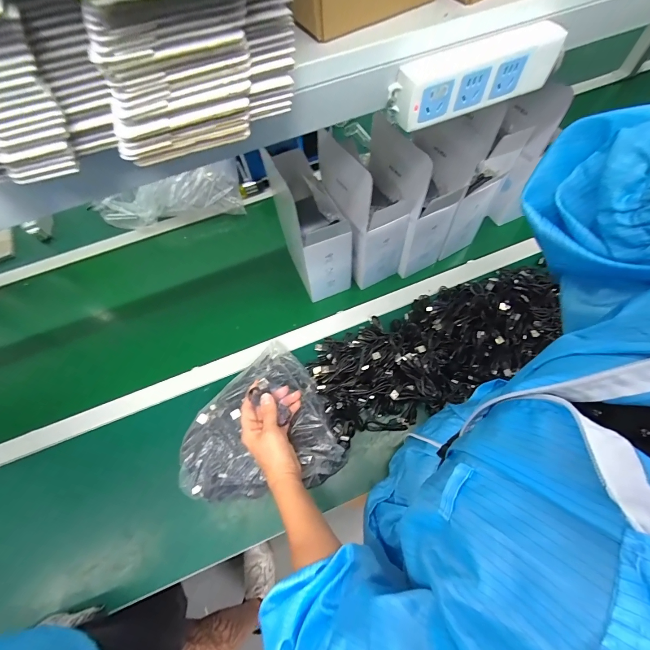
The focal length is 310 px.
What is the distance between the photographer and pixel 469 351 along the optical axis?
56.7 cm

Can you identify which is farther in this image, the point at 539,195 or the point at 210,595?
the point at 210,595

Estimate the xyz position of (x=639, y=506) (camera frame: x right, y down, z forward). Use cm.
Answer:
(12.5, 7.2, 11.9)

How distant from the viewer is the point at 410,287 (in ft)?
2.304

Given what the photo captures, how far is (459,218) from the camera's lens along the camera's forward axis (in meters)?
0.653

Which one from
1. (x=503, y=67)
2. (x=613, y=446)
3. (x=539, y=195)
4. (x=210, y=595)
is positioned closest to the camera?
(x=613, y=446)

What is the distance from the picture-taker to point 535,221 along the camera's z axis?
0.264 metres

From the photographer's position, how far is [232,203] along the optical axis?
2.700 feet

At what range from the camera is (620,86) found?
1.106 meters

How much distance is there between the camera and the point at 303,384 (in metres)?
0.575

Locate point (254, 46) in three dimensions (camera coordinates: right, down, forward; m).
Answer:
(-0.047, -0.186, 0.213)

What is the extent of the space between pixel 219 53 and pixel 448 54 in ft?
0.796

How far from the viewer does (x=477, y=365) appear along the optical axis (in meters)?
0.576

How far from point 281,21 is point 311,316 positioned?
0.551 meters

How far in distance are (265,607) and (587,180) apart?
461 millimetres

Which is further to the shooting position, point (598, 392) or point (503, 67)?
point (503, 67)

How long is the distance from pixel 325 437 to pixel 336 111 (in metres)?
0.413

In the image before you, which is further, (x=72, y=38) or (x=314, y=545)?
(x=314, y=545)

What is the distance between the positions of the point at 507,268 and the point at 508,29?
49.6 cm

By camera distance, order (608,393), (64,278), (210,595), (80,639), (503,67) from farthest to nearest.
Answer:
(64,278) > (210,595) > (80,639) > (503,67) > (608,393)

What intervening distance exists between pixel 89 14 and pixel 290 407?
1.400 ft

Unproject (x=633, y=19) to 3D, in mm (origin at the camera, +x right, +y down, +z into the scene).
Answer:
(376, -371, 372)

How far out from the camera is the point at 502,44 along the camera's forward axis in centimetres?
33.1
